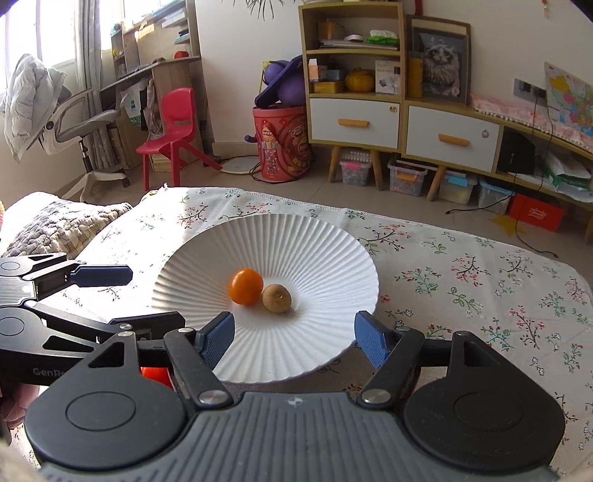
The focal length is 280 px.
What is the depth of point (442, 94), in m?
0.903
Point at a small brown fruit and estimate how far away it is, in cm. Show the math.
Position in the image: (277, 297)
Edges: (262, 298), (291, 298)
Size in the image = 291 - 262 = 29 px
Physical size: about 2.6 cm
Distance from the camera = focal length * physical size / size in the image = 280 * 2.6 / 29 = 25.1 cm
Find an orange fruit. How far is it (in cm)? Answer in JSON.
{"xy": [245, 286], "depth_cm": 24.9}
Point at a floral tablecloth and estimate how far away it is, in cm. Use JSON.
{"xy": [482, 289], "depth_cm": 25.8}
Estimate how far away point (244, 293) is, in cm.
24.9
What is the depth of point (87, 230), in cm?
37.5
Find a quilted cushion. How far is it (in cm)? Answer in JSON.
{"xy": [63, 226], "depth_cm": 34.4}
